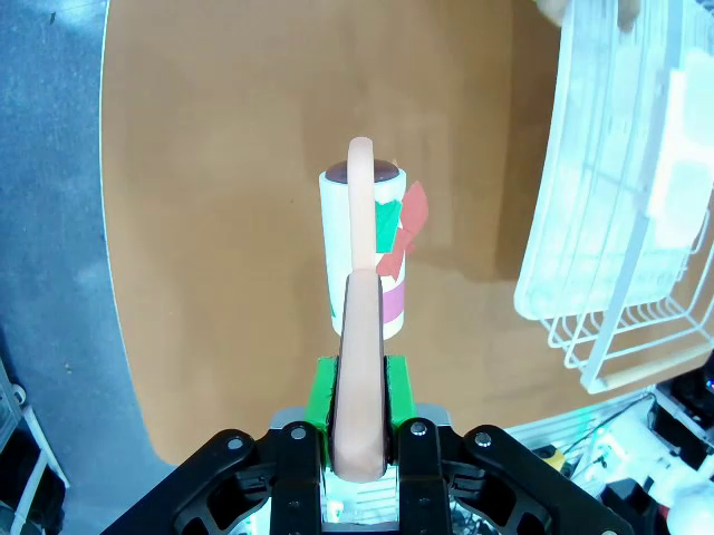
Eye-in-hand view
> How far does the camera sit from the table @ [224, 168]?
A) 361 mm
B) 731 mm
A
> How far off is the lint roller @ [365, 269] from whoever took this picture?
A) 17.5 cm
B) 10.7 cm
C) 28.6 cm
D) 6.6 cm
A
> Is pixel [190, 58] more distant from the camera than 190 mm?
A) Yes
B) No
A
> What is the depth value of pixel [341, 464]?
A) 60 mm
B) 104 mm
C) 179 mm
B
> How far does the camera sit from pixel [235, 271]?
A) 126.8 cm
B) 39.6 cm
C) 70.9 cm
B
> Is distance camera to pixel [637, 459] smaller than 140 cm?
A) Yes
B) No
A
